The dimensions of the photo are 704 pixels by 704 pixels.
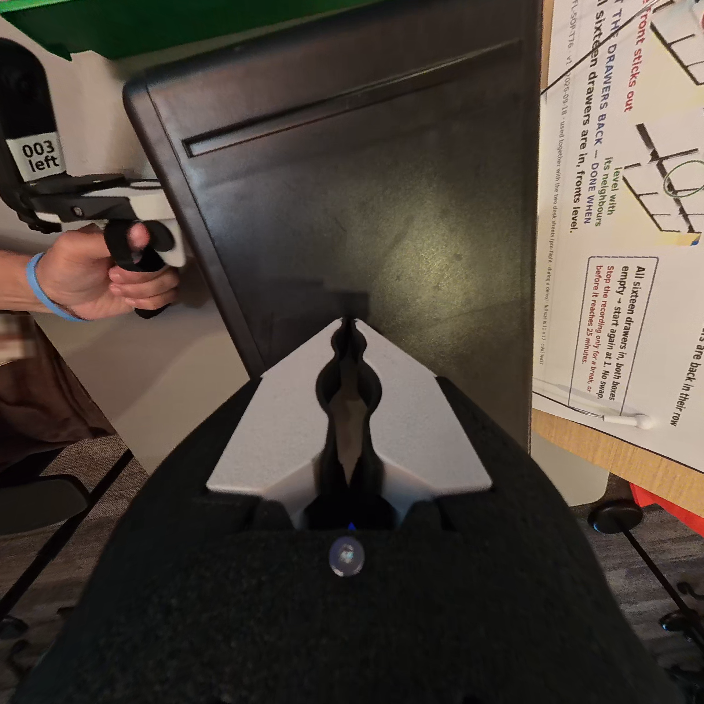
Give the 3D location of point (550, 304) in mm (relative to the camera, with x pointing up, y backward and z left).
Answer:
(37, -229, -154)

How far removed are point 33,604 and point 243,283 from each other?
289.4cm

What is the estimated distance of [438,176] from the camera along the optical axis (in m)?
0.13

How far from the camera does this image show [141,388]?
0.41 meters

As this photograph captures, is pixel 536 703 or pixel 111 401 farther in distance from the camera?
pixel 111 401

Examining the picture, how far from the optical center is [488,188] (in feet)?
0.43

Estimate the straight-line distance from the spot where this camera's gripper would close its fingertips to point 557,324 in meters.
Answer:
0.18

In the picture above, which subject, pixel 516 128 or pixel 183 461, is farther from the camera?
pixel 516 128

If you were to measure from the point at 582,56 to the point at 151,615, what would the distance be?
0.28 meters

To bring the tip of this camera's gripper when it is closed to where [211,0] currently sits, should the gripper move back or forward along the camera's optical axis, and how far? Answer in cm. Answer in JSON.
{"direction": "forward", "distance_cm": 5.4}

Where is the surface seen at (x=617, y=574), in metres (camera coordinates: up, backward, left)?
(-1.354, -1.801, -1.618)

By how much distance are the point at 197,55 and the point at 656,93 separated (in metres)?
0.21

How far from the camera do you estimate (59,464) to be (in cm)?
128.9

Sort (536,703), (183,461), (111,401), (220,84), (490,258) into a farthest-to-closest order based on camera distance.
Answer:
(111,401), (490,258), (220,84), (183,461), (536,703)

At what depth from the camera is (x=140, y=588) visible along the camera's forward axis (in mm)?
49

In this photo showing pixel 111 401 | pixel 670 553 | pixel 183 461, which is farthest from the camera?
pixel 670 553

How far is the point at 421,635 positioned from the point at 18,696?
54 mm

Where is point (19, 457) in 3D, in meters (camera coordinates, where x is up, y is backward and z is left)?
(-0.172, -0.480, 0.541)

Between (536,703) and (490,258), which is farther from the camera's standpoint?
(490,258)

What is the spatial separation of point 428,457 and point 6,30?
47.4 cm

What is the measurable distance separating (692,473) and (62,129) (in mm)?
597

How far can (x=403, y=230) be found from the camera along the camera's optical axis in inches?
5.33

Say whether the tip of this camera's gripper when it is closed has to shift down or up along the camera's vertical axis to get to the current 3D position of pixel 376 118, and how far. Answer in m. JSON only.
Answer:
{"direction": "up", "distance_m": 0.078}

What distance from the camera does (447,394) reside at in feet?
0.29

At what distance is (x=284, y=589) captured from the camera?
4.6 centimetres

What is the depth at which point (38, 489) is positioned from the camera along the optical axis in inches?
16.61

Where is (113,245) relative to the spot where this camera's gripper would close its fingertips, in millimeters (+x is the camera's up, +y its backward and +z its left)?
(66, -73, 181)
